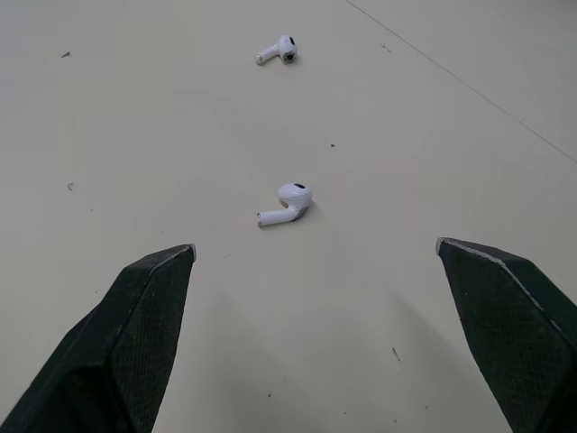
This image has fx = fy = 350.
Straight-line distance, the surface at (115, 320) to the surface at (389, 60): 275 millimeters.
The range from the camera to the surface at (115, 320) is 62 millimeters.
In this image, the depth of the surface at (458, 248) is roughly 94 millimeters.
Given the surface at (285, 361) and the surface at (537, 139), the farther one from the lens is the surface at (537, 139).
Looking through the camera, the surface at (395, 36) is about 292 millimeters away.
